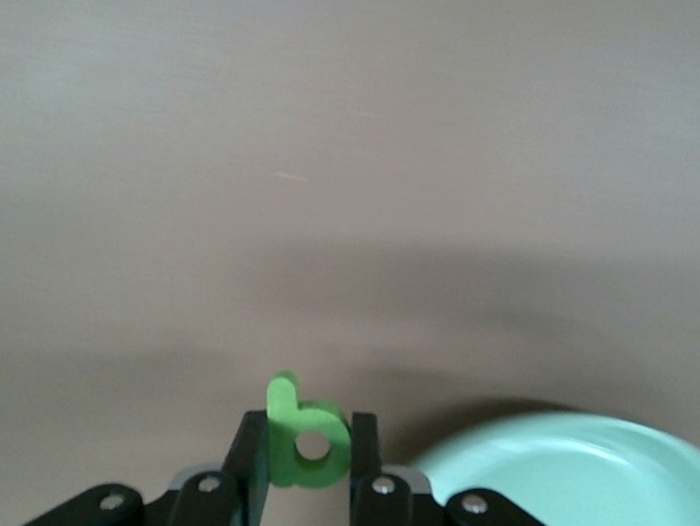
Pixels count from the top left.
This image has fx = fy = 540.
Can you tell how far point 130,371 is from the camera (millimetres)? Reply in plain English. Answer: The camera is separated from point 130,371 by 235 millimetres.
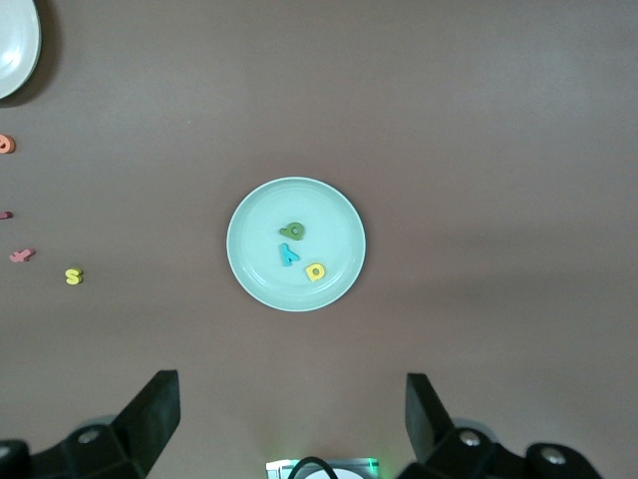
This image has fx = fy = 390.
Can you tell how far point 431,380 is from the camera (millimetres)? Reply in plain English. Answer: The camera is separated from point 431,380 by 629 millimetres.
